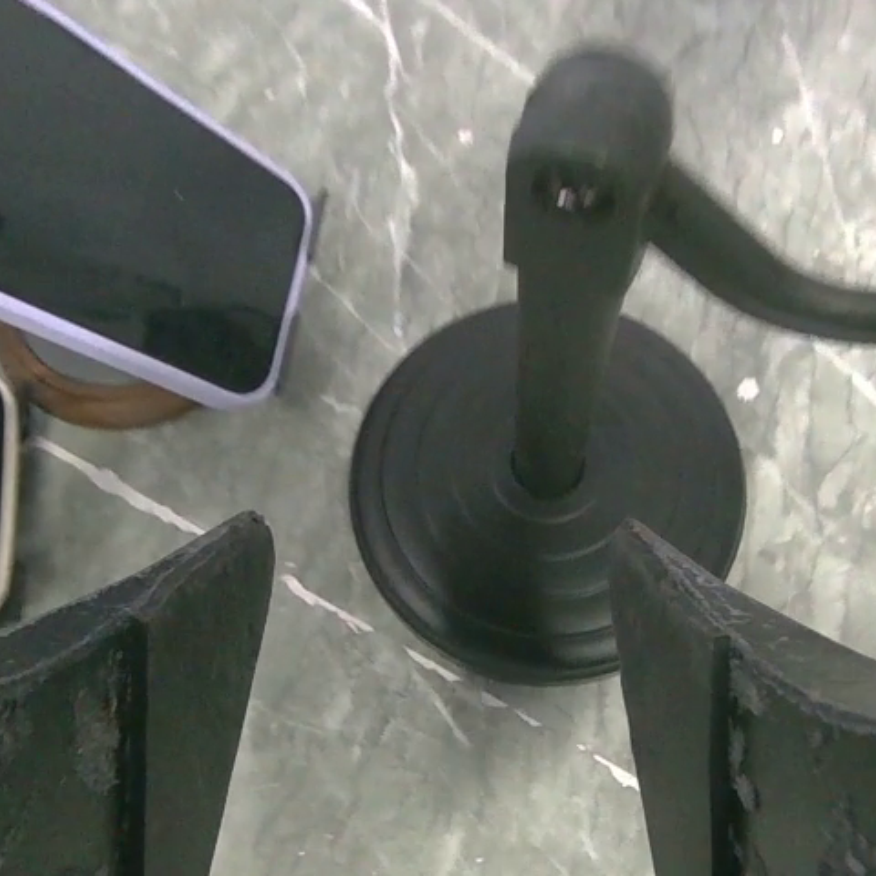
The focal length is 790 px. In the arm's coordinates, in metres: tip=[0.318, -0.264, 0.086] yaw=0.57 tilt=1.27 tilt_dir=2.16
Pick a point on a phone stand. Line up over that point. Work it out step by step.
Phone stand: at (546, 427)
Where the gripper would land: (464, 599)
Offset right in the image ≈ 0.020 m
Offset up in the image ≈ 0.026 m
Image right, in the arm's axes = (cos(yaw), sin(yaw)) = (cos(0.57), sin(0.57)) = (0.842, 0.540)
Image up, in the arm's axes = (-sin(yaw), cos(yaw)) = (-0.540, 0.842)
Move = offset right · image right + offset up · image up = 0.020 · (0.842, 0.540) + 0.026 · (-0.540, 0.842) = (0.003, 0.033) m
Goal = tip + move = (0.318, -0.264) + (0.003, 0.033) = (0.321, -0.231) m
Length of the move = √(0.003² + 0.033²) = 0.033 m
Lined up before moving (within 0.02 m)? 0.033 ≥ 0.02, so no
